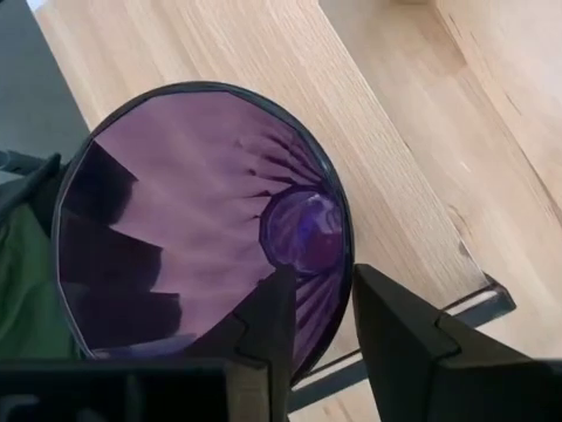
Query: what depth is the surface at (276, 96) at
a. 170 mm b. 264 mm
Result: b.
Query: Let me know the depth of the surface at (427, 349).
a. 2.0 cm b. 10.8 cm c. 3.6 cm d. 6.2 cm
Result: d.
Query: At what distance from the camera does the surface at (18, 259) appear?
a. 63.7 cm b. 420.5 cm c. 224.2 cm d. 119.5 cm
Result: a.
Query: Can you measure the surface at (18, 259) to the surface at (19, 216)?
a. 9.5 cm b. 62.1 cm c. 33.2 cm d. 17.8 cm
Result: a.
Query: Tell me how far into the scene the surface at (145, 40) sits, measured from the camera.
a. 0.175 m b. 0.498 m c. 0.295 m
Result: c.
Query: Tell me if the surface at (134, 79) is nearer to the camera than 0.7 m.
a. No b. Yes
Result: b.
